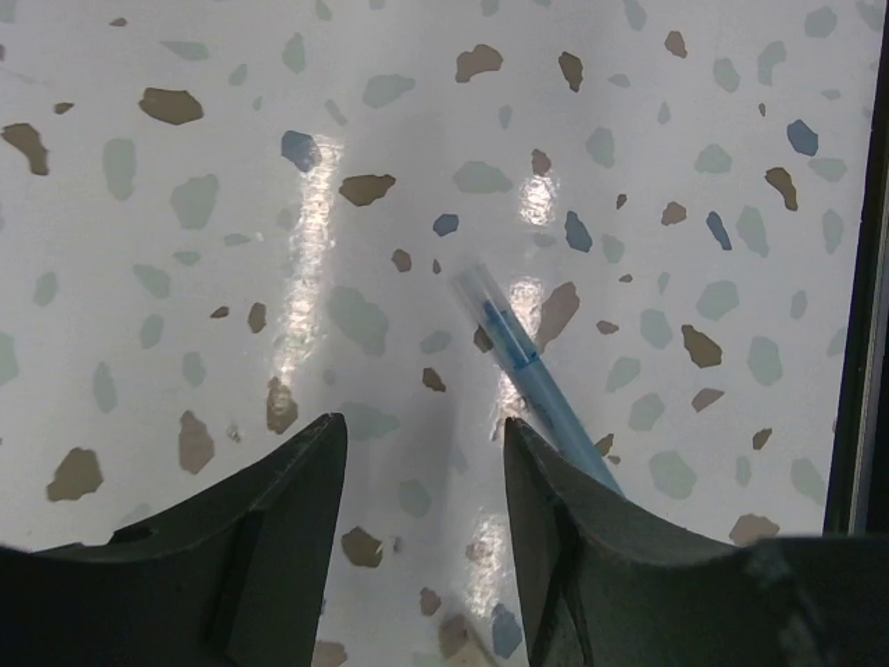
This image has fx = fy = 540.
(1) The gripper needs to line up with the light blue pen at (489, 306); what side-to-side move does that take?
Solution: My estimate is 2.2 cm to the right.
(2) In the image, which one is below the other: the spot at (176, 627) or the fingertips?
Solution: In the image, the spot at (176, 627) is below the fingertips.
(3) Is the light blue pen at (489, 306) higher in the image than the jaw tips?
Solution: Yes.
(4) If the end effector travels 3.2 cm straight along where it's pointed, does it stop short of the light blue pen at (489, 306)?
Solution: yes
